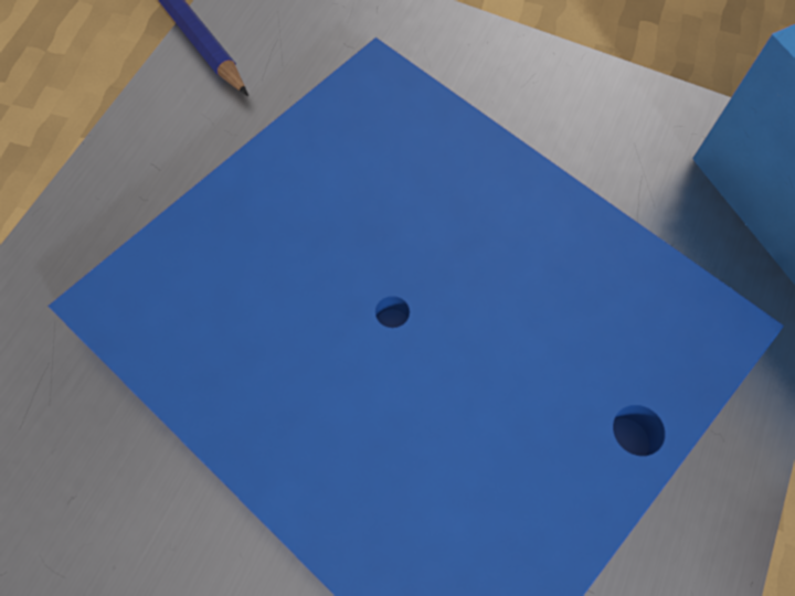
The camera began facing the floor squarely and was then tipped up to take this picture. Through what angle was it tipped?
25°
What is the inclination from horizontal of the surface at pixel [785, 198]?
90°
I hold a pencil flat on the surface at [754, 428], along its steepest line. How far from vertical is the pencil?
90°
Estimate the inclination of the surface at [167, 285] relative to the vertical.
90°
